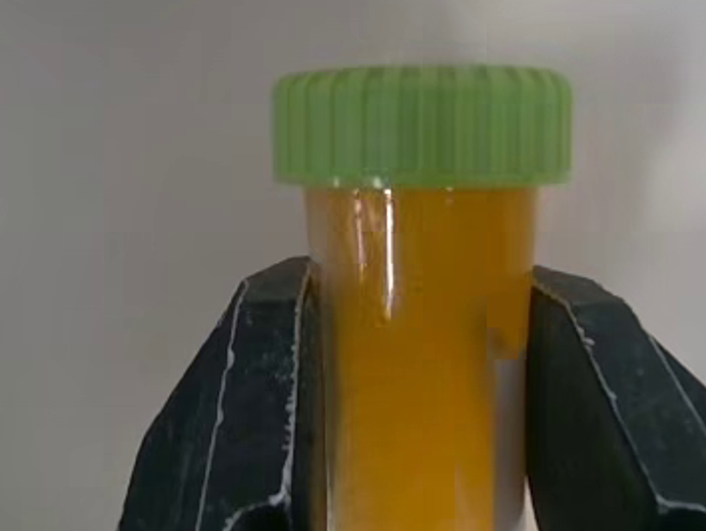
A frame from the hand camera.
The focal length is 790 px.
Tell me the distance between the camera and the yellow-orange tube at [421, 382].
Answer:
roughly 0.083m
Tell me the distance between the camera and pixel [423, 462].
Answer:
roughly 0.085m
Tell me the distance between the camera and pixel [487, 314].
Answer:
roughly 0.083m
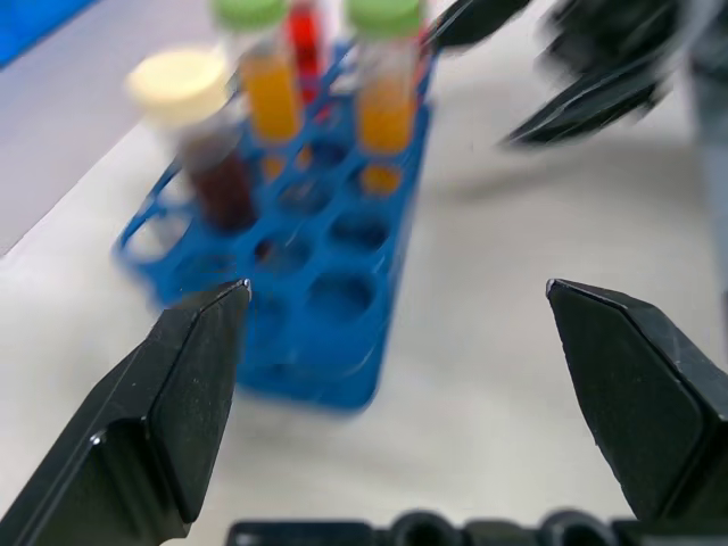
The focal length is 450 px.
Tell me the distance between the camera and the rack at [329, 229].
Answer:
roughly 0.211m
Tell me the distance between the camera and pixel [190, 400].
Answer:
roughly 0.069m
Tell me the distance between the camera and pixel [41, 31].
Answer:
roughly 0.412m
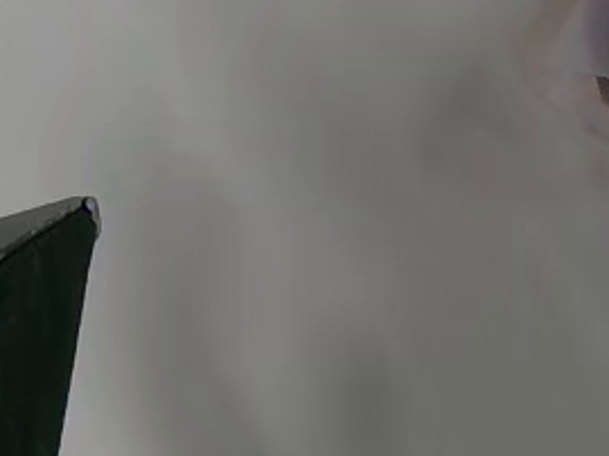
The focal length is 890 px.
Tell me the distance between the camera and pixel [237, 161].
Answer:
roughly 0.164m
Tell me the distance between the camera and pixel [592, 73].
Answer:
roughly 0.141m
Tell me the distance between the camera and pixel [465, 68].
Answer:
roughly 0.159m
